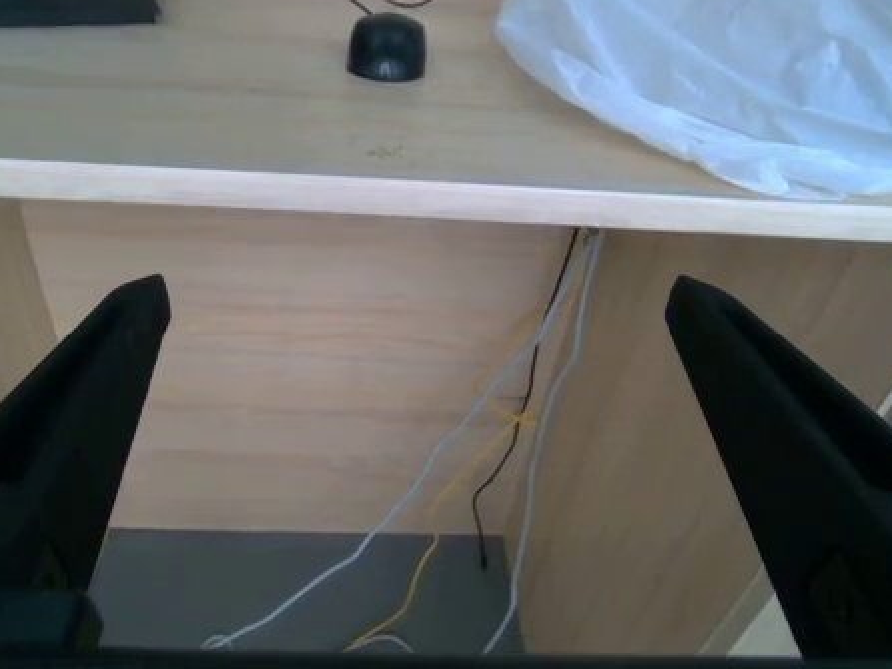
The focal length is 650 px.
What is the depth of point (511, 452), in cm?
105.9
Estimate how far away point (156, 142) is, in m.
0.303
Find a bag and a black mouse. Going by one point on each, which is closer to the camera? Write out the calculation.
Bag: pixel (803, 66), depth ≈ 28.0 cm
Black mouse: pixel (390, 40), depth ≈ 41.4 cm
Comparison: 28.0 < 41.4
Answer: bag
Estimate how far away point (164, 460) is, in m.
1.081
